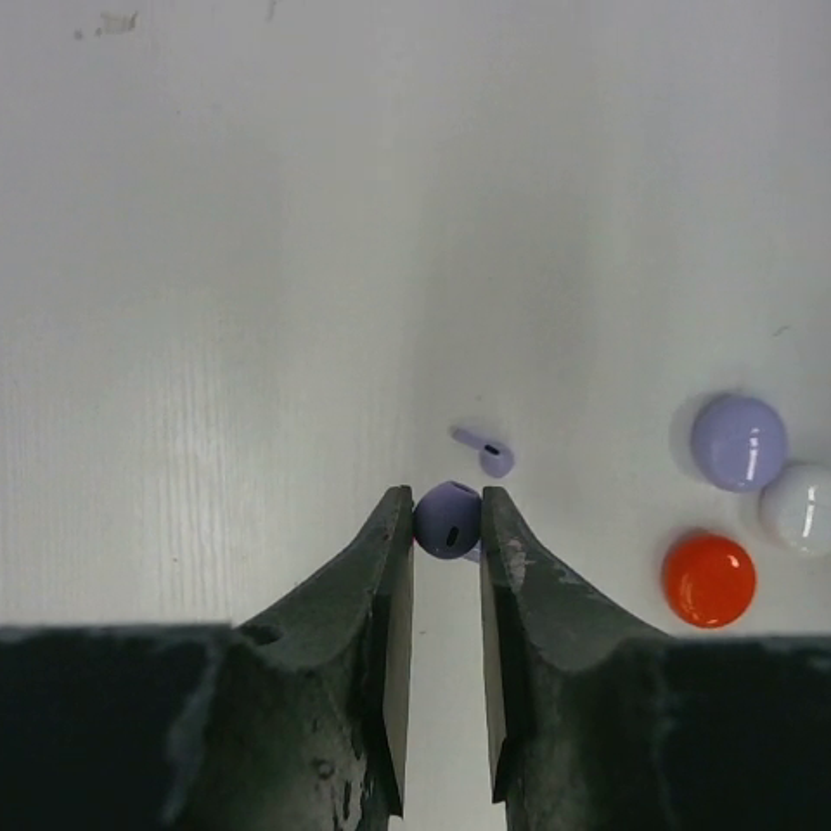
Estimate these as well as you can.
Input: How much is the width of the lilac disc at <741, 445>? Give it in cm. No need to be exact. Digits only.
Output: 5
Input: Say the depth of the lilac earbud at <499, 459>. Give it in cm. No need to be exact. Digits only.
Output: 33
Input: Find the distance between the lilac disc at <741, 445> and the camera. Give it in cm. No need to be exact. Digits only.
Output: 34
